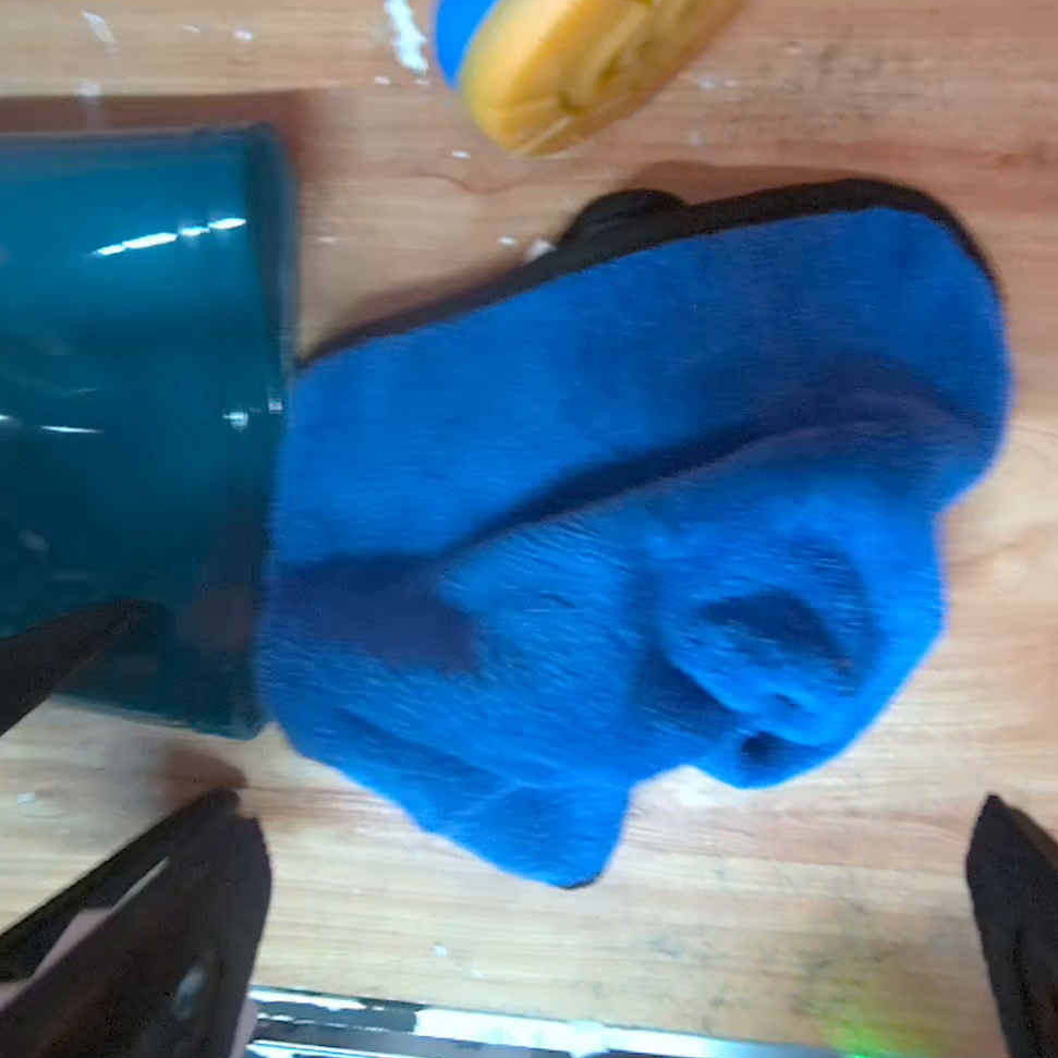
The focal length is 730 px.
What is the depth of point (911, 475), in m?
0.179
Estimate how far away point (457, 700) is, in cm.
16.8
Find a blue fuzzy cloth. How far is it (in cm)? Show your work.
Position in the image: (627, 471)
Endpoints: (267, 702), (1006, 362)
Apparent span = sqrt((1006 - 267)**2 + (702 - 362)**2) = 813 px
Actual span ~ 20.4 cm
Depth = focal length * actual span / apparent span = 730 * 20.4 / 813 = 18.3 cm
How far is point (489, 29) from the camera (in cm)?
14.3
